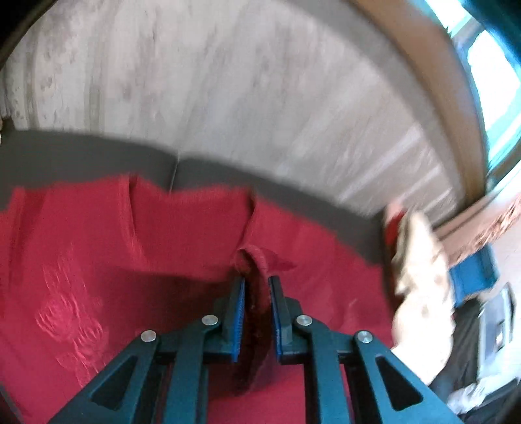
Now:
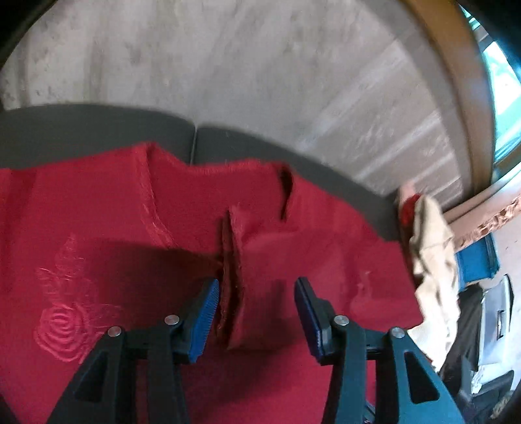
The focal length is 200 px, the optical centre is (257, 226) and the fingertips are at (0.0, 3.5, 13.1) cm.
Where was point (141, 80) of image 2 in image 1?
[132, 114]
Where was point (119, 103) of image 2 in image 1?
[114, 134]
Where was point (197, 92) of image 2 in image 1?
[180, 124]
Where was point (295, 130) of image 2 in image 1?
[272, 157]
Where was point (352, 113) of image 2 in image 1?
[326, 136]
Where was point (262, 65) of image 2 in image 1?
[235, 97]
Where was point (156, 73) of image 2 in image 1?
[144, 108]
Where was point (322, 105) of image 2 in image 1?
[295, 131]
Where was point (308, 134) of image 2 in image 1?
[285, 160]
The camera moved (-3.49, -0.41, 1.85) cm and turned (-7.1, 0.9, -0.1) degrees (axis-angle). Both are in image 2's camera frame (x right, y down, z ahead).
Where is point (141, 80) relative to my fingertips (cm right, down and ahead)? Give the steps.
Match in image 1: (132, 114)
Lens distortion: too large to triangulate
Estimated depth ≈ 15.6 cm
Right of the camera ≈ -13.4 cm
Down from the camera ≈ -16.9 cm
Offset = (right, down, depth) - fingertips = (-13.4, -16.9, 15.6) - (0.0, 3.5, 13.1) = (-13.4, -20.4, 2.5) cm
Would closing now pinch that exact spot? no
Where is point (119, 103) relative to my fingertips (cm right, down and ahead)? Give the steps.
Match in image 1: (114, 134)
Lens distortion: too large to triangulate
Estimated depth ≈ 17.5 cm
Right of the camera ≈ -17.6 cm
Down from the camera ≈ -15.8 cm
Offset = (right, down, depth) - fingertips = (-17.6, -15.8, 17.5) - (0.0, 3.5, 13.1) = (-17.6, -19.3, 4.4) cm
Would closing now pinch that exact spot? no
